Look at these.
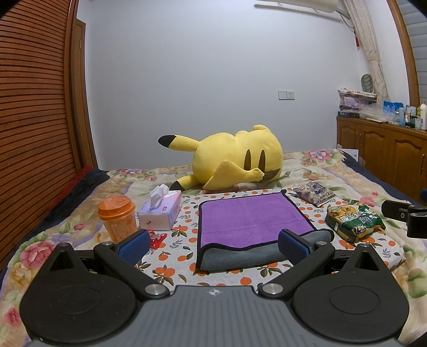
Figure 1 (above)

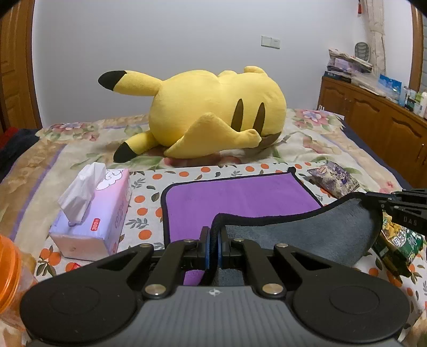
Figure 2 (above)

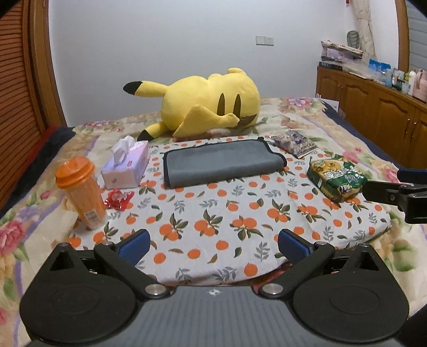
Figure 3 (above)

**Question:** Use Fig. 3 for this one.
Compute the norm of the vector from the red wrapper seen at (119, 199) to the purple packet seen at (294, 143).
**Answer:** 48.9 cm.

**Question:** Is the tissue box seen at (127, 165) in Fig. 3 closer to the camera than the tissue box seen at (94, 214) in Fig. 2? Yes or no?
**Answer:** No.

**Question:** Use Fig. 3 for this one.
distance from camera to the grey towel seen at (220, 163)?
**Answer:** 48.1 cm.

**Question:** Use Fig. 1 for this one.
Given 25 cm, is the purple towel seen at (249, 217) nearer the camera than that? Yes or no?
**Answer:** No.

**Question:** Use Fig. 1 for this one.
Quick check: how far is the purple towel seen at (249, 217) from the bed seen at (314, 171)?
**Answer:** 56.7 cm.

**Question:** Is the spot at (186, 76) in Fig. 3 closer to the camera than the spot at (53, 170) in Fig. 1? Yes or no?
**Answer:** No.

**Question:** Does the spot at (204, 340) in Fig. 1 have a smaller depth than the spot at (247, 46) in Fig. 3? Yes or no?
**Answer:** Yes.

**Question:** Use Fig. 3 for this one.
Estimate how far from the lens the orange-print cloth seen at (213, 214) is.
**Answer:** 37.0 cm.

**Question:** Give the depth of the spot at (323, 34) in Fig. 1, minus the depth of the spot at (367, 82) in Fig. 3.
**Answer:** 39.7 cm.

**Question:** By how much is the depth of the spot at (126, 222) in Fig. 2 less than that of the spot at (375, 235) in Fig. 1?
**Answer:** 7.4 cm.

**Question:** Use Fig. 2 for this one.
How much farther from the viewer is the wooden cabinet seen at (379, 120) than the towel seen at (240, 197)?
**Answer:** 62.0 cm.

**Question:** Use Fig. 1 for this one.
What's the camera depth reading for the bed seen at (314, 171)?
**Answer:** 89.7 cm.

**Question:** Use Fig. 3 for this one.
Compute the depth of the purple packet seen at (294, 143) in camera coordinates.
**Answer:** 54.5 cm.

